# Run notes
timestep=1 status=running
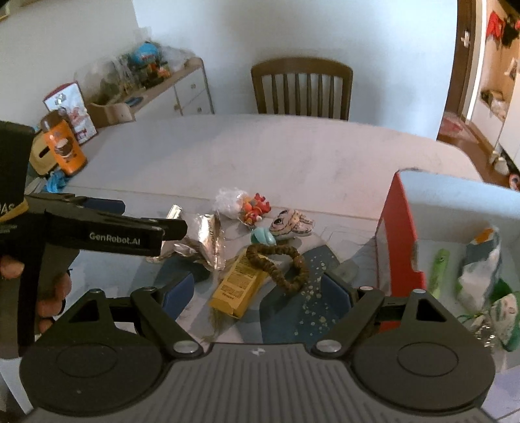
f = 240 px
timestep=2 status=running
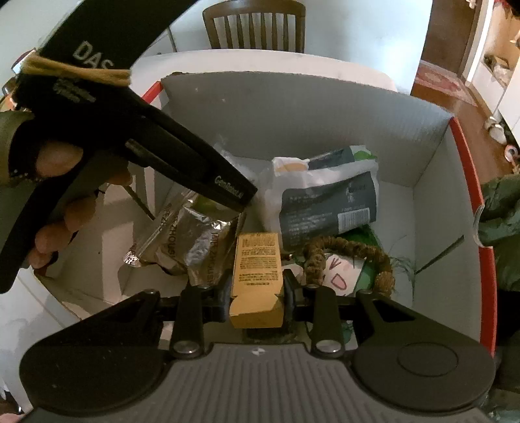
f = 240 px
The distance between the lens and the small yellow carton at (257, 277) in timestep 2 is 4.8 inches.
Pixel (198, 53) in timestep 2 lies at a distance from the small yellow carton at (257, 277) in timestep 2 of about 21.4 inches.
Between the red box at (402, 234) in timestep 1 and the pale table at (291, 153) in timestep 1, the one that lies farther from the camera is the pale table.
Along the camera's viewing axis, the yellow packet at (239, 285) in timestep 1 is 9.7 inches out.
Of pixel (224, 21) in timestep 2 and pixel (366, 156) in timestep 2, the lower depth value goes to pixel (366, 156) in timestep 2.
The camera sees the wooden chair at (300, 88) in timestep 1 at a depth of 39.5 inches.
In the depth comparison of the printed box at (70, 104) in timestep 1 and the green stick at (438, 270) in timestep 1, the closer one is the green stick.
